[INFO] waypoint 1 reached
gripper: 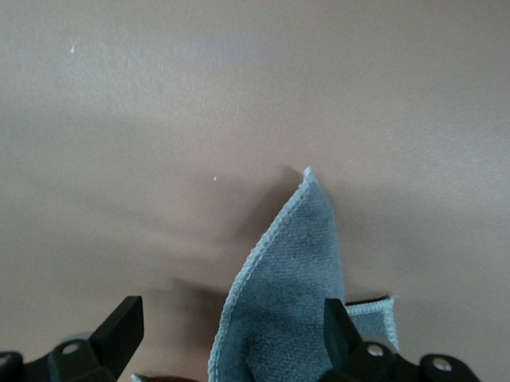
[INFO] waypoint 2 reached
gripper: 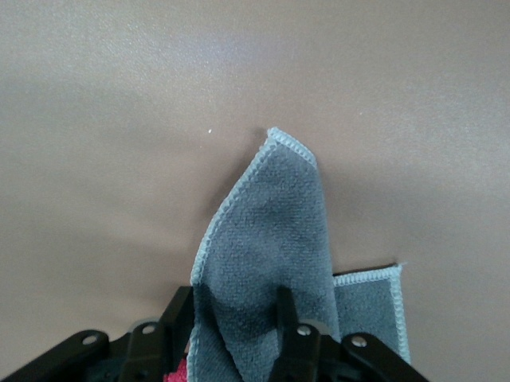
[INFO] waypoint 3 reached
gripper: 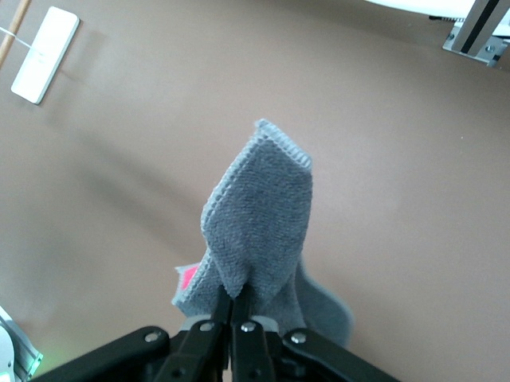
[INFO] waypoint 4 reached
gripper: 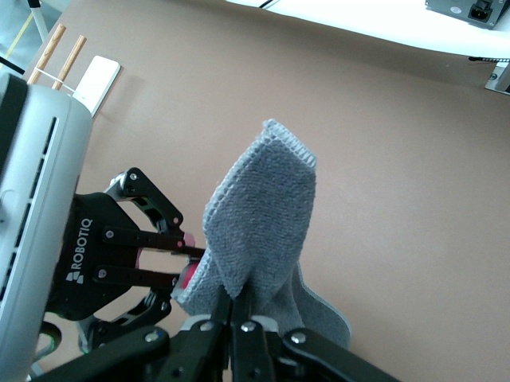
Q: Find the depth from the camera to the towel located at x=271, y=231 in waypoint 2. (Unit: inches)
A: ~6 inches
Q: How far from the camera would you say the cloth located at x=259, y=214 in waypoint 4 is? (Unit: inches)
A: ~6 inches
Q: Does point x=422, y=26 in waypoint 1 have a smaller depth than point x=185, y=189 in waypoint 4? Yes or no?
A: Yes
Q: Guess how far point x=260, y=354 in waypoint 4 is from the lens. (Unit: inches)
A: ~4 inches
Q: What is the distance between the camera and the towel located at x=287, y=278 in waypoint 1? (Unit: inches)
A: ~6 inches
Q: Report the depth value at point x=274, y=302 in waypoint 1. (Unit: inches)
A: ~7 inches
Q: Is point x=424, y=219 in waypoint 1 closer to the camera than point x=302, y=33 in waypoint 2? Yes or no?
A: No
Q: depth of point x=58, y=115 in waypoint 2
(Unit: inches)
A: ~6 inches
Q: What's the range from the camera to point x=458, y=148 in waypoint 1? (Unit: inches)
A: ~7 inches
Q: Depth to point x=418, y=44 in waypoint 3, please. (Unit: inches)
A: ~20 inches
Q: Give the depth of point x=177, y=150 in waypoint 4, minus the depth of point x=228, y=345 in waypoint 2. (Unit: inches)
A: 21 inches
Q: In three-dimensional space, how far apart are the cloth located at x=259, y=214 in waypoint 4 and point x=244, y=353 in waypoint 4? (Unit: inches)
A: ~3 inches
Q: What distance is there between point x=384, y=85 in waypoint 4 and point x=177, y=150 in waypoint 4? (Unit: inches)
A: ~17 inches
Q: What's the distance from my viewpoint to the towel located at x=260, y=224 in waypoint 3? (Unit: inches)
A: ~6 inches
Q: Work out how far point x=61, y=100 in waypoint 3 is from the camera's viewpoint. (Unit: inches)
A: ~29 inches
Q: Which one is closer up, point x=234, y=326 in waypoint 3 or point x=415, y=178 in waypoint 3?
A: Point x=234, y=326 in waypoint 3
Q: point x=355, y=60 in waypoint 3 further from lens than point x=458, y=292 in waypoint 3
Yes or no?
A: Yes
